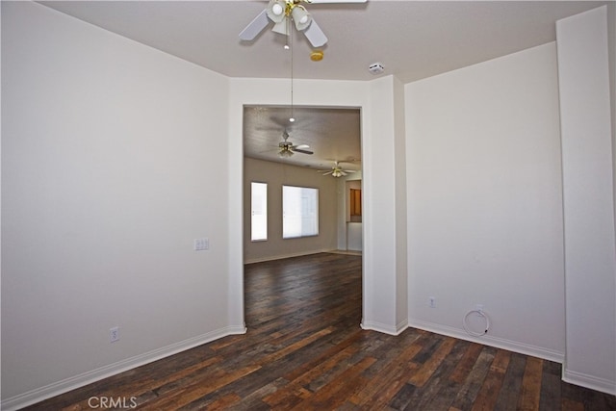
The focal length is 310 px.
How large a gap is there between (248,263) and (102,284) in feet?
17.8

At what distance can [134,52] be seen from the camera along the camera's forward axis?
266cm

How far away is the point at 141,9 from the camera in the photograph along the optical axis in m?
2.24

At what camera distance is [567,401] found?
2.12 metres

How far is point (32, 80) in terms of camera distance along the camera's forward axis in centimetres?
214

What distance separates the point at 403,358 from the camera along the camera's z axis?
276 centimetres

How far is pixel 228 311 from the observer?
334cm

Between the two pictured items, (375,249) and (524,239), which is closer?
(524,239)

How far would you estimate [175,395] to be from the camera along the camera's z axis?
86.9 inches

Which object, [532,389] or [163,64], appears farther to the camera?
[163,64]

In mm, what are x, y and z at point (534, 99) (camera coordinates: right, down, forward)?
(2084, -973, 2816)

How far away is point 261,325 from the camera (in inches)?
140

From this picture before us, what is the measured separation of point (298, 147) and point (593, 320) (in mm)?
4590

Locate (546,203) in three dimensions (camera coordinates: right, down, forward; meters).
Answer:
(2.15, -0.02, 2.76)

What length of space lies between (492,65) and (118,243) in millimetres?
3824

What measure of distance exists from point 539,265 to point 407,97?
2.20 m

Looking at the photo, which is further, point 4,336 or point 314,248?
point 314,248

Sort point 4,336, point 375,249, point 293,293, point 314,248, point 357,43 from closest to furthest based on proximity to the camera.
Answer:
point 4,336, point 357,43, point 375,249, point 293,293, point 314,248

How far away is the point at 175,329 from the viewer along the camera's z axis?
2.90 metres

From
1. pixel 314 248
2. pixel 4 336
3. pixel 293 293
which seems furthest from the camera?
pixel 314 248

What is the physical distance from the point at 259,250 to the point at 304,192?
8.28 ft

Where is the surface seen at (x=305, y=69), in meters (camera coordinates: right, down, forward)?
(-0.03, -1.43, 3.23)

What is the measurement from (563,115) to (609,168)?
520mm
